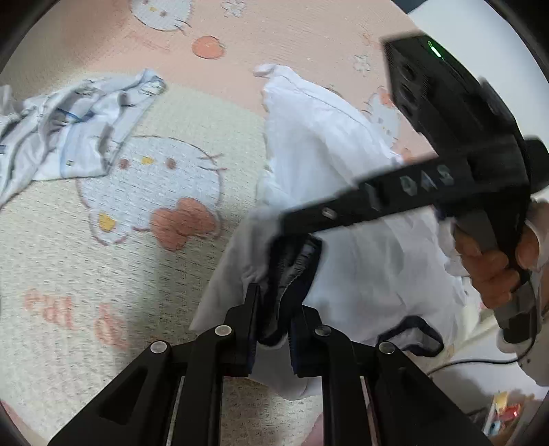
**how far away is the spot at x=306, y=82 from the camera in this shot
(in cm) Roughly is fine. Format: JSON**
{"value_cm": 32}

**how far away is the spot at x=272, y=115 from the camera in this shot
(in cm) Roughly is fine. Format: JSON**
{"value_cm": 25}

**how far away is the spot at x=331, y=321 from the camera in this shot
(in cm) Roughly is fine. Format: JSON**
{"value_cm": 14}

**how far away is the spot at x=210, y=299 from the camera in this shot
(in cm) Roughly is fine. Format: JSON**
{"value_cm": 11}

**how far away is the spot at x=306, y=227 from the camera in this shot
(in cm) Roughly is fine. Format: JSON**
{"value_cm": 11}

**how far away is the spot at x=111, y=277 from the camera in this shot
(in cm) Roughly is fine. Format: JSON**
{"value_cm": 9}

